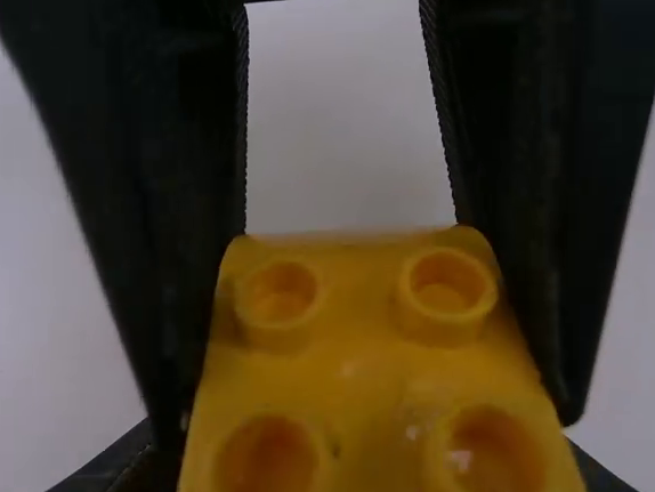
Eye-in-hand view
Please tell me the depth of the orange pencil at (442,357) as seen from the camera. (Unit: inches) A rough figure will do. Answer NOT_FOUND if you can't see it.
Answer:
NOT_FOUND
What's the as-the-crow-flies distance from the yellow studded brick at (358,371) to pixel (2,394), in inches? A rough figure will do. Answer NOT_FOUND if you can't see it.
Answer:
Around 4 inches.
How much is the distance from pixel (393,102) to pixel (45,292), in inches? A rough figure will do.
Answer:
About 6 inches.
